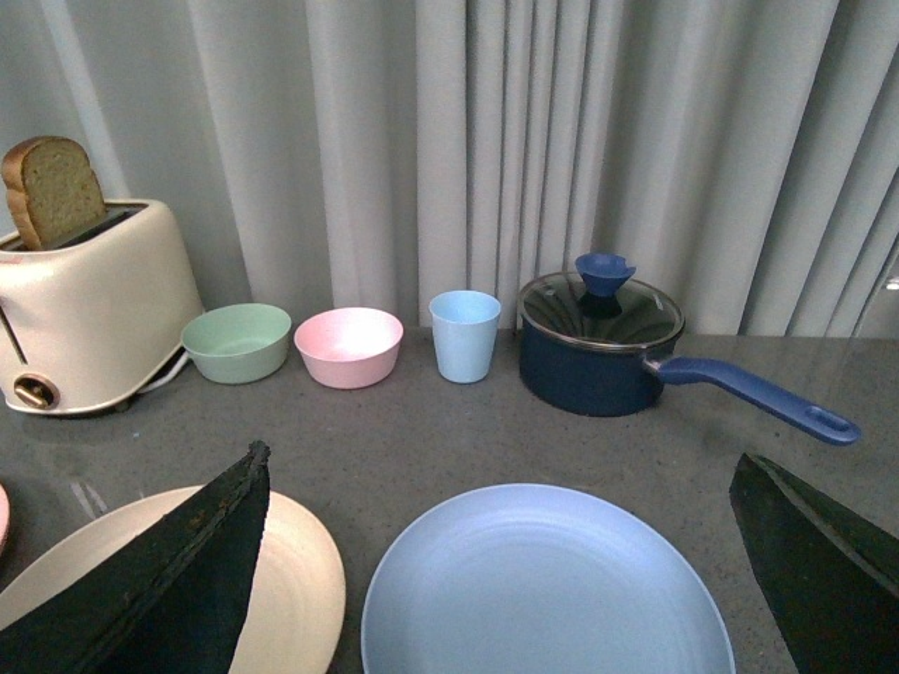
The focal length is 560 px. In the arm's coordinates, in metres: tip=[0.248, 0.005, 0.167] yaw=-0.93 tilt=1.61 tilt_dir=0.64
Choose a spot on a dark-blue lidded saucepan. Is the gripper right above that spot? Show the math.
Dark-blue lidded saucepan: at (597, 358)
Going straight down, the gripper lands: below the picture
Gap right in the picture ≈ 0.124 m
Gap up in the picture ≈ 0.379 m
Picture right, in the arm's axes = (cos(yaw), sin(yaw)) = (cos(-0.93), sin(-0.93)) = (0.598, -0.802)
Picture up, in the arm's axes = (-sin(yaw), cos(yaw)) = (0.802, 0.598)
Move = gap right * picture right + gap up * picture up = 0.124 * (0.598, -0.802) + 0.379 * (0.802, 0.598) = (0.378, 0.127) m
New position = tip + move = (0.248, 0.005) + (0.378, 0.127) = (0.626, 0.132) m
Distance to move = sqrt(0.378^2 + 0.127^2) = 0.399 m
Lined up (within 0.02 m)? 0.399 >= 0.02, so no
